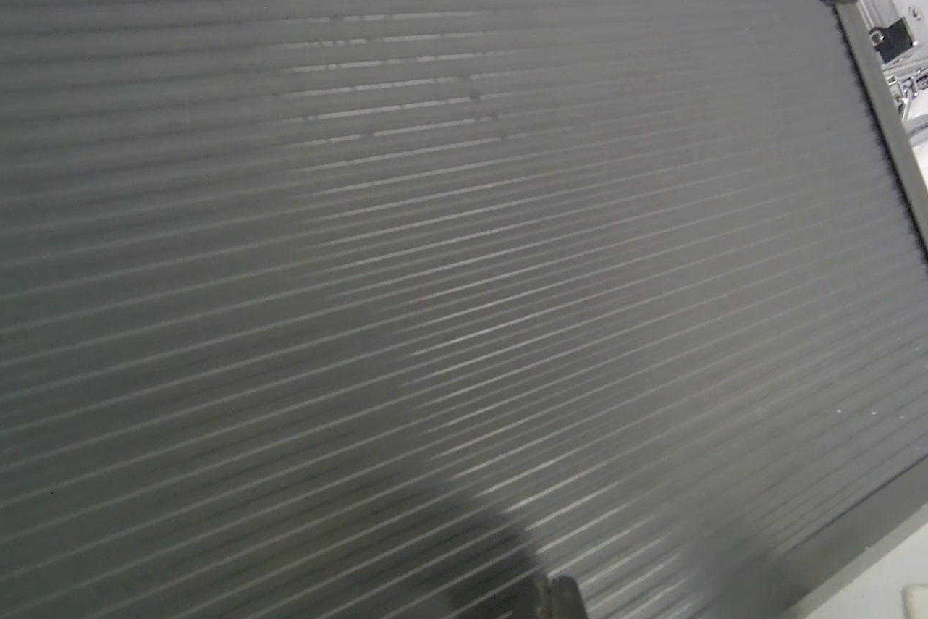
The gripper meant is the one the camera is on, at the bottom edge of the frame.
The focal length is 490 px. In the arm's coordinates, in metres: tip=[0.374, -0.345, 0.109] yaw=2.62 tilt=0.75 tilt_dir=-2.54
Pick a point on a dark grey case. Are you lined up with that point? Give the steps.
Dark grey case: pixel (385, 250)
Going straight down, the gripper lands at: (526, 594)
Error right in the image ≈ -0.030 m
Error up in the image ≈ 0.062 m
Image right, in the arm's axes = (cos(yaw), sin(yaw)) = (cos(2.62), sin(2.62)) = (-0.867, 0.498)
Image up, in the arm's axes = (-sin(yaw), cos(yaw)) = (-0.498, -0.867)
Move = error right × image right + error up × image up = -0.030 × (-0.867, 0.498) + 0.062 × (-0.498, -0.867) = (-0.005, -0.069) m
New position = tip + move = (0.374, -0.345) + (-0.005, -0.069) = (0.369, -0.414) m
Distance to move = √((-0.005)² + (-0.069)²) = 0.069 m
Lined up (within 0.02 m)? 0.069 ≥ 0.02, so no
